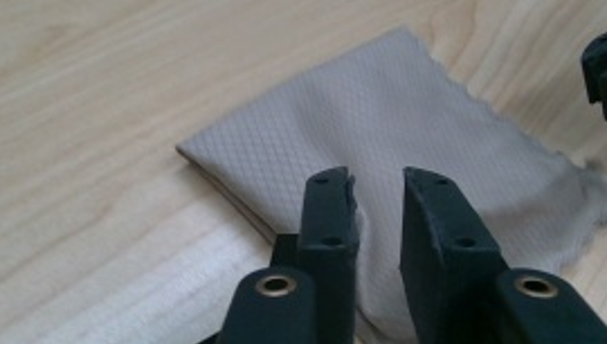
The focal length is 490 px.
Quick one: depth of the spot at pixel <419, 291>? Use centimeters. Seen from the camera, the spot at pixel <419, 291> lies at a depth of 8.7 centimeters.
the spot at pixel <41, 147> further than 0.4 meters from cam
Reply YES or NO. NO
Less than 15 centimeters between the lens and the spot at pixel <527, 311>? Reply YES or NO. YES
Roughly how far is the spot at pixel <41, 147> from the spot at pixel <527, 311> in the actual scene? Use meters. The 3D distance between the spot at pixel <41, 147> and the spot at pixel <527, 311> comes to 0.170 meters.
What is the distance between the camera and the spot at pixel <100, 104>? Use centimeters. The z-distance from the camera to the spot at pixel <100, 104> is 19.3 centimeters.
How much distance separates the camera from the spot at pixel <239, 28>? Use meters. From where the picture was taken, the spot at pixel <239, 28> is about 0.235 meters away.
